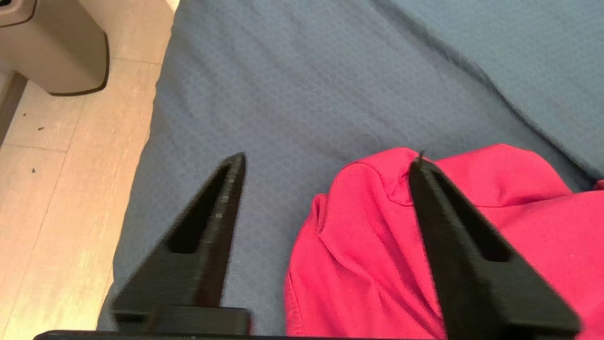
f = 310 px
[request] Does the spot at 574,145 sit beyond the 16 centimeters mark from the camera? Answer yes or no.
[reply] Yes.
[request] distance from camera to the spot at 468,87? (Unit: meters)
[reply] 0.28 meters.
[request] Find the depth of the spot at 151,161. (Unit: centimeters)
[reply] 26 centimeters.
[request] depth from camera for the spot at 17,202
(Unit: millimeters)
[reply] 810 millimeters.
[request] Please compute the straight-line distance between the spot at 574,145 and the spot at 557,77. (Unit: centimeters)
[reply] 7 centimeters.
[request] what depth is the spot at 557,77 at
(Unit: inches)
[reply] 11 inches.
